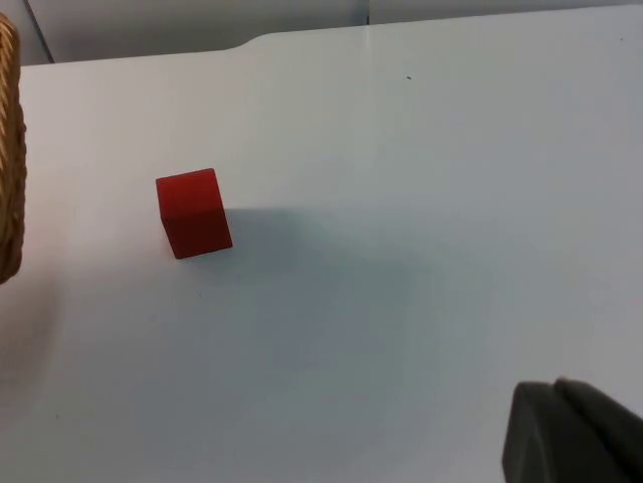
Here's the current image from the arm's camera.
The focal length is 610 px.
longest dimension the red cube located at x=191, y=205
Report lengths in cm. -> Roughly 6.6 cm
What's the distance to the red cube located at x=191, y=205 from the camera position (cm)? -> Roughly 48.3 cm
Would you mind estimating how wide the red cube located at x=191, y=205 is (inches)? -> Roughly 1.9 in
